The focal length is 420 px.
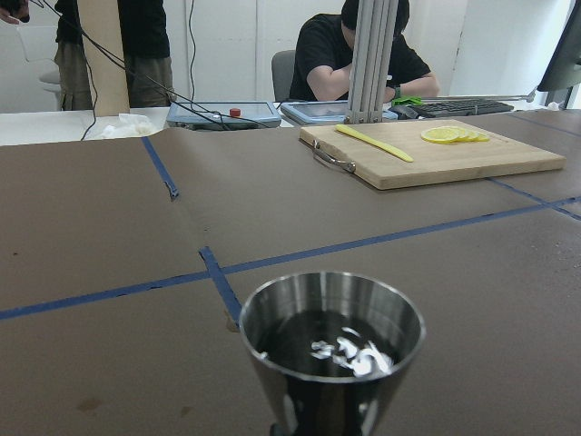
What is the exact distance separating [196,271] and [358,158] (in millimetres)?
300

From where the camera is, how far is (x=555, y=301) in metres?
0.327

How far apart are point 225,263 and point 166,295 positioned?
5.9cm

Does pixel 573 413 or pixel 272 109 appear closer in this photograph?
pixel 573 413

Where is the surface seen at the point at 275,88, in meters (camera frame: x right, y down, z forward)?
(-0.070, -0.597, 1.912)

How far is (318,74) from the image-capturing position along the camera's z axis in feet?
4.813

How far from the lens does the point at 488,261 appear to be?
0.375 metres

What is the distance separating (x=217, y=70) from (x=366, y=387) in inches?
102.54

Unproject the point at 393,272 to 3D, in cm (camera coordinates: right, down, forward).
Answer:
(8.5, 4.4, 35.0)

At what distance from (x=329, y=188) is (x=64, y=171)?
1.062ft

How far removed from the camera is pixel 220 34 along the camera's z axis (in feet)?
8.022

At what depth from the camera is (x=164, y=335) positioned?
27.1 centimetres

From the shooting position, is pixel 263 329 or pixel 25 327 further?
pixel 25 327

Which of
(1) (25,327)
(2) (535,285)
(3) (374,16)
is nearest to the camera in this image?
(1) (25,327)

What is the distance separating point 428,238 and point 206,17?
2.365m

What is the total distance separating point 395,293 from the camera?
19.4 cm

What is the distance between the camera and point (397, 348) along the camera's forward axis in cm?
18.7

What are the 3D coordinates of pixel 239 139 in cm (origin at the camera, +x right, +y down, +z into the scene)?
(-8.3, -12.9, 67.3)

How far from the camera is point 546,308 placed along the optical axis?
318 millimetres

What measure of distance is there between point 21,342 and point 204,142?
1.448ft

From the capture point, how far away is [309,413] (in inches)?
6.19

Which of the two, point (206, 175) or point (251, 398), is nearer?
point (251, 398)

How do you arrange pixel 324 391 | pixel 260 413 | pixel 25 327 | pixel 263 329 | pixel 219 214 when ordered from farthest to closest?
pixel 219 214, pixel 25 327, pixel 260 413, pixel 263 329, pixel 324 391
